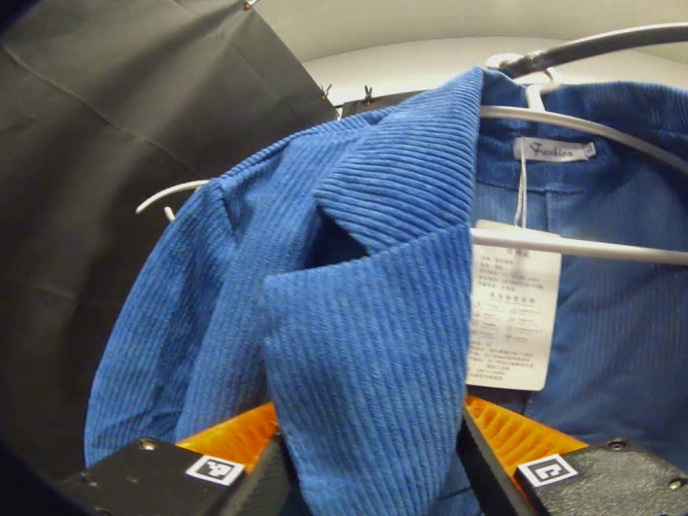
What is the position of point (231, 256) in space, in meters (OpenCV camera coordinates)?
(-0.059, -0.001, 0.154)

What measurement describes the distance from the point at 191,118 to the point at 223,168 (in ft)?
0.556

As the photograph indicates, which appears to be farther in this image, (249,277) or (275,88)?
(275,88)

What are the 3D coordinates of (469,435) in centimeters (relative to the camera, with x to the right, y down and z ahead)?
(4.0, 6.9, 8.2)

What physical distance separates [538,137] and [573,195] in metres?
0.046

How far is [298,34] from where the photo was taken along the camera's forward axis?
4.953ft

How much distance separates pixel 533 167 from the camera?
0.151 meters

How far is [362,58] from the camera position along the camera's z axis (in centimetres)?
157.1

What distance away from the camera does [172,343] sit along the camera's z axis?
152 millimetres

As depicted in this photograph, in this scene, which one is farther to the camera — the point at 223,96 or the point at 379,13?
the point at 379,13

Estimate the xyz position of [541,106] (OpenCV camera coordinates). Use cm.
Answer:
(12.1, -10.9, 14.4)

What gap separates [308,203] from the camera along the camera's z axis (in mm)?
134

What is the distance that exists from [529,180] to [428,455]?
0.541ft

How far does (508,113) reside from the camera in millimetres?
145

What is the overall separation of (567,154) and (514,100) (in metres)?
0.053

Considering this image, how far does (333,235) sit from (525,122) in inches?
5.54

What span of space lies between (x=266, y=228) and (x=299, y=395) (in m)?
0.082

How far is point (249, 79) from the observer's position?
27.43 inches

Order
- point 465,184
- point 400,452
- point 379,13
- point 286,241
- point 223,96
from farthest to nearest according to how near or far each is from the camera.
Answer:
point 379,13 → point 223,96 → point 286,241 → point 465,184 → point 400,452

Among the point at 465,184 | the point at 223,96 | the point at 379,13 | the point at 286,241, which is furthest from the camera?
the point at 379,13

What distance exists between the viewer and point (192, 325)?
15.6 centimetres

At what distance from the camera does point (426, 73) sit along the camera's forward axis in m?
1.378
